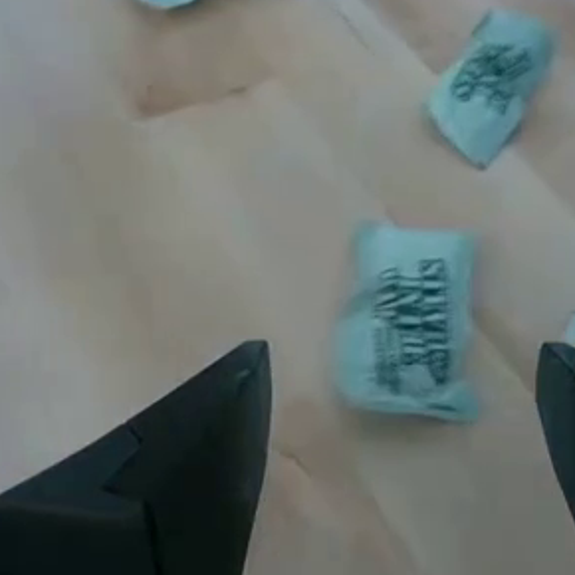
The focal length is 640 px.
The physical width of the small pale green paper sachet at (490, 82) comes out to 2.5 centimetres.
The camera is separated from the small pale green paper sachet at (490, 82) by 19.1 centimetres.
